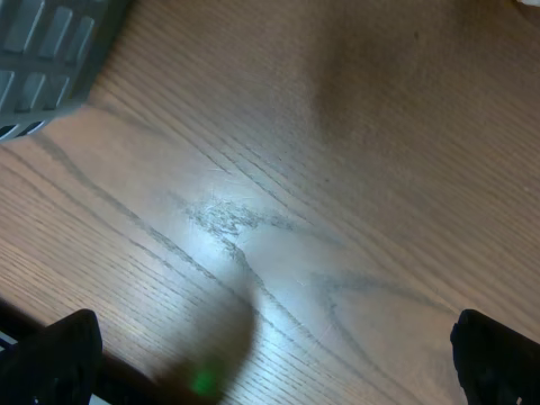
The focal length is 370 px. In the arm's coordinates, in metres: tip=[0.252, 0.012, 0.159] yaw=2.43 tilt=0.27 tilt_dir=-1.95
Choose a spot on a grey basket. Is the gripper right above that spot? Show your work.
Grey basket: pixel (8, 54)
Going straight down, the gripper lands at: (293, 204)
Gap right in the image ≈ -0.122 m
Gap up in the image ≈ 0.083 m
Image right, in the arm's axes = (cos(yaw), sin(yaw)) = (cos(2.43), sin(2.43)) = (-0.757, 0.653)
Image up, in the arm's axes = (-sin(yaw), cos(yaw)) = (-0.653, -0.757)
Move = gap right × image right + gap up × image up = -0.122 × (-0.757, 0.653) + 0.083 × (-0.653, -0.757) = (0.038, -0.142) m
New position = tip + move = (0.252, 0.012) + (0.038, -0.142) = (0.290, -0.130) m
Length of the move = √(0.038² + (-0.142)²) = 0.147 m
Lined up (within 0.02 m)? 0.147 ≥ 0.02, so no
